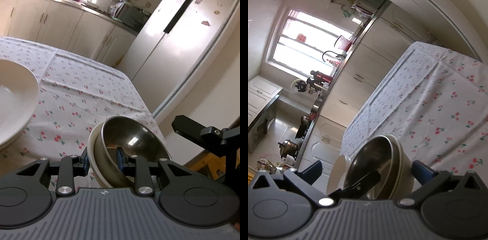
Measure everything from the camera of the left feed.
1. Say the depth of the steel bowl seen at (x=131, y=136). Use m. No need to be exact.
I'd estimate 0.19 meters.
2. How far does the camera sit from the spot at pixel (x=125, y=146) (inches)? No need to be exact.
I'd say 7 inches.
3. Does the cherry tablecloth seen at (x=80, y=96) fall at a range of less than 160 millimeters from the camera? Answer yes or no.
No
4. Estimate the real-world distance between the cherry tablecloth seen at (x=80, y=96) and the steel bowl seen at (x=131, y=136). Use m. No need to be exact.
Best guess: 0.14 meters.
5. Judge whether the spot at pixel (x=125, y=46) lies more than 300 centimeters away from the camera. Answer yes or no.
No
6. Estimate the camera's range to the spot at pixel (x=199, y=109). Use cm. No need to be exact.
42 centimeters from the camera.
